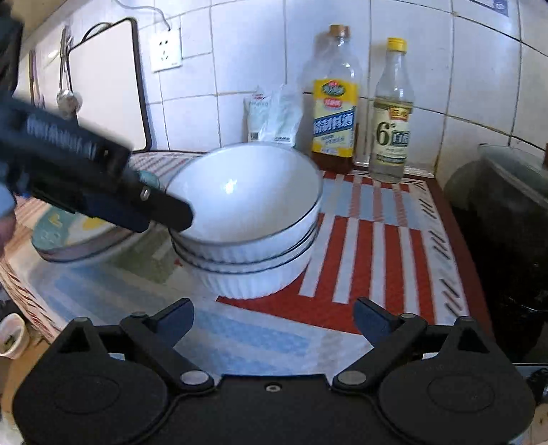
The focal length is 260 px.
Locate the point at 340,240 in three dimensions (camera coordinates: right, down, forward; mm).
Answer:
(75, 20, 294)

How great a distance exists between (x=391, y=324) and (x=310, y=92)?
440 millimetres

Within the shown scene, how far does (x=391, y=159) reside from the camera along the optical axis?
0.39 metres

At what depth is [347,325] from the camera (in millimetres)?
203

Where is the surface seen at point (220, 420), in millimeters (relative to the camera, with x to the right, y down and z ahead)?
(-11, 39, 41)

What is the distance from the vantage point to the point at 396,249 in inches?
10.85

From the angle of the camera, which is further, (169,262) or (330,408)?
(169,262)

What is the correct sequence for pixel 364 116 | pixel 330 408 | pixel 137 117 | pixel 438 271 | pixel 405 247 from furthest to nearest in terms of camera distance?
pixel 137 117, pixel 364 116, pixel 405 247, pixel 438 271, pixel 330 408

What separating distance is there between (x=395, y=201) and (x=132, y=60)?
60.9 cm

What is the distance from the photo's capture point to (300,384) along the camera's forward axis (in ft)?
0.17

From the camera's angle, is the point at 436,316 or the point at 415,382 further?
the point at 436,316

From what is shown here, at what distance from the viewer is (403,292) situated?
22.5 centimetres

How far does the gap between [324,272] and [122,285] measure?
213 mm

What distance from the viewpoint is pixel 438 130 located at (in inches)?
15.21

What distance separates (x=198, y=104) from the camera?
50.8cm

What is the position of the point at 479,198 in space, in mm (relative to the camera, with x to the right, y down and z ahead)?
(273, -37, 272)

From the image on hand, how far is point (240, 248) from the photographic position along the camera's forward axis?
147 mm

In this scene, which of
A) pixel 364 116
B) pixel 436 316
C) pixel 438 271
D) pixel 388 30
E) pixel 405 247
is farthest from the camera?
pixel 364 116

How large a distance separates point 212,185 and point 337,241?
15.7cm

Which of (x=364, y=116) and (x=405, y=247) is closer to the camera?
(x=405, y=247)

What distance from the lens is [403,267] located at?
25.2 centimetres

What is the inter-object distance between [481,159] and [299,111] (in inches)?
12.18

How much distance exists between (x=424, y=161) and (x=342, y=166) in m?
0.17
